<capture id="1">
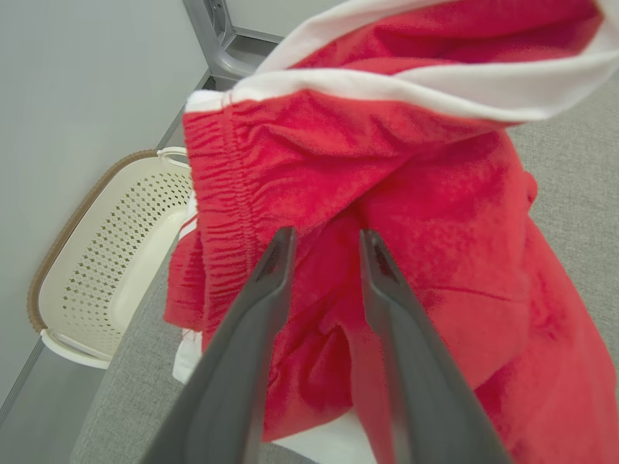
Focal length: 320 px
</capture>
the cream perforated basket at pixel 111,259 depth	50.2 centimeters
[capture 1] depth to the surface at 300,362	12.8 centimeters
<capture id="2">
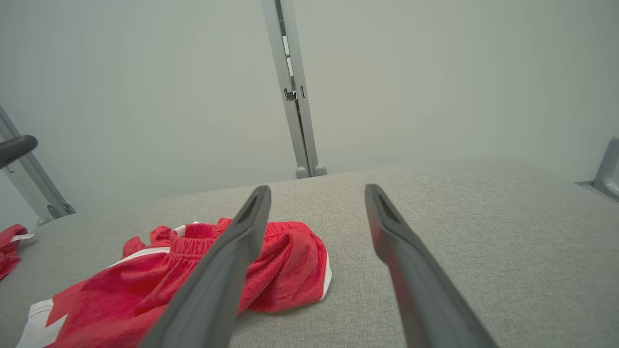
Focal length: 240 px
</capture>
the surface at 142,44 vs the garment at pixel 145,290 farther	The surface at 142,44
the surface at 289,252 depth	20.6 centimeters
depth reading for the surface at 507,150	75.5 centimeters
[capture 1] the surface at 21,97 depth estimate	34.0 centimeters
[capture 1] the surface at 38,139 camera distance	37.3 centimeters
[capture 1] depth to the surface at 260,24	69.4 centimeters
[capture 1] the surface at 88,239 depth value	46.9 centimeters
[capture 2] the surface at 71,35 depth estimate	65.7 centimeters
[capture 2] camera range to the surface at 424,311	5.9 centimeters
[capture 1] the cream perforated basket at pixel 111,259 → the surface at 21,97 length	25.3 centimeters
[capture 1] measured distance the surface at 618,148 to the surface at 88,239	62.1 centimeters
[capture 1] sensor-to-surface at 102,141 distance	46.3 centimeters
